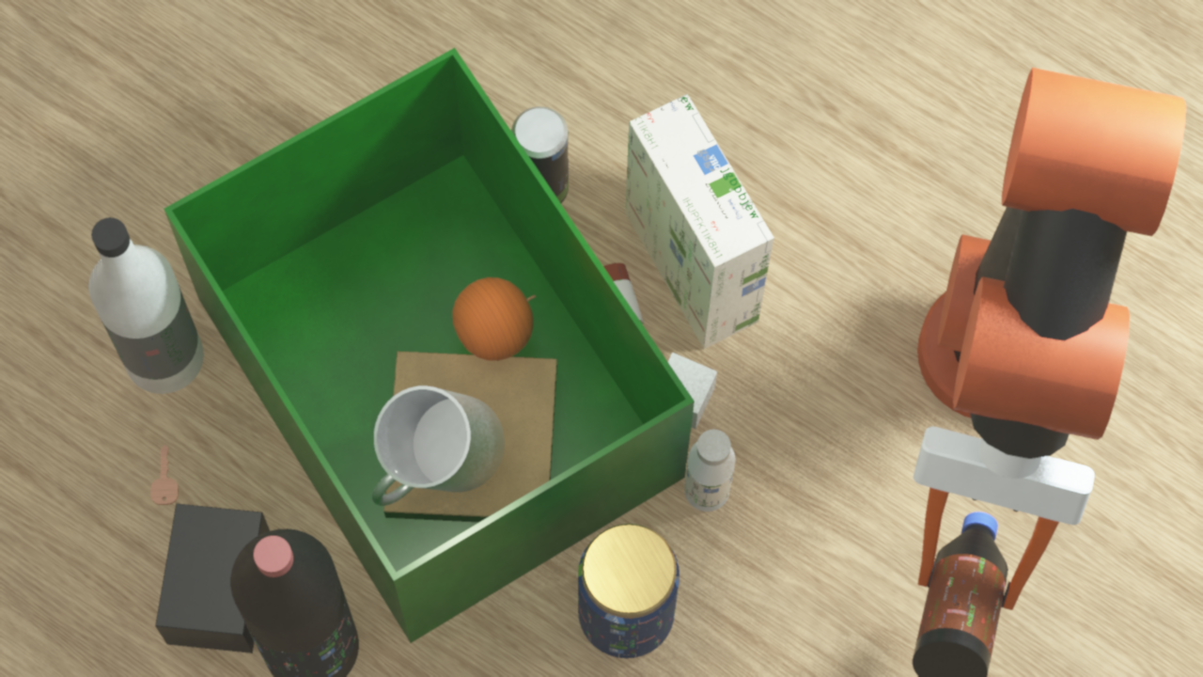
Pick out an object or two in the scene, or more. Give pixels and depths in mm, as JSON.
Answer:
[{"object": "key", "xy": [164, 483], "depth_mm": 2381}, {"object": "bottle", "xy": [962, 604], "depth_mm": 2094}]

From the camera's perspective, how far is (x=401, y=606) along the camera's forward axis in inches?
86.86

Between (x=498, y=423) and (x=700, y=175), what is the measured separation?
298 millimetres

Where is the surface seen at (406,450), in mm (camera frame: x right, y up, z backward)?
(-180, -104, -2342)

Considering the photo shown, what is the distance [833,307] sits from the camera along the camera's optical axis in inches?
96.49

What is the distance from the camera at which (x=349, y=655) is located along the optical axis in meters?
2.283

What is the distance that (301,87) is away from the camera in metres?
2.529

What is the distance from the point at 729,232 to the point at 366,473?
423 millimetres

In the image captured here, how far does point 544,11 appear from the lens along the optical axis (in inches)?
100.83

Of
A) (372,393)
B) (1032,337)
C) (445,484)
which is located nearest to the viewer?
(1032,337)

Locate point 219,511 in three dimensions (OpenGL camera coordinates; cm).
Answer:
(-34.6, -15.6, -230.2)

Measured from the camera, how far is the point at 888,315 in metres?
2.449

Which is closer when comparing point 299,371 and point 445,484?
point 445,484

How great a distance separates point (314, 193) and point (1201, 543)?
0.892 metres

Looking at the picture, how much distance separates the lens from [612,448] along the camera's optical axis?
2168 millimetres

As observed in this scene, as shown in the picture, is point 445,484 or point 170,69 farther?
point 170,69

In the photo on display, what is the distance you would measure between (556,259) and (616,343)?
10.3cm

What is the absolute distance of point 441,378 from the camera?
94.35 inches
